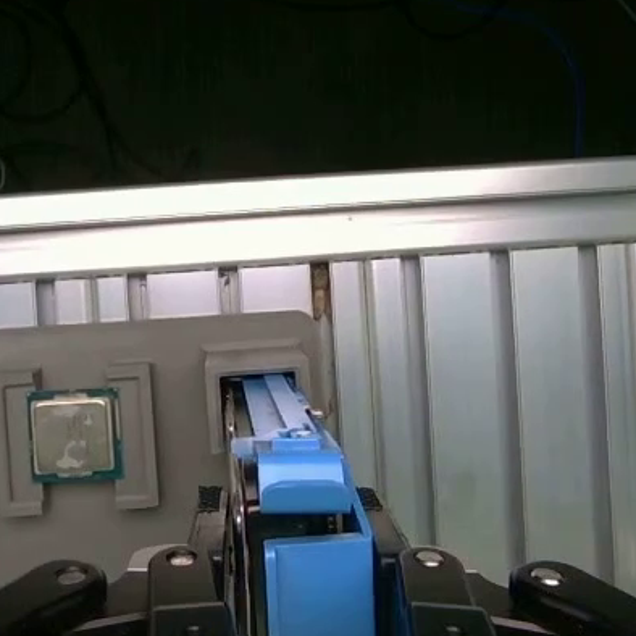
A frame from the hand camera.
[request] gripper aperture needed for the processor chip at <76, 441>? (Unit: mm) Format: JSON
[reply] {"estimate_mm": 35}
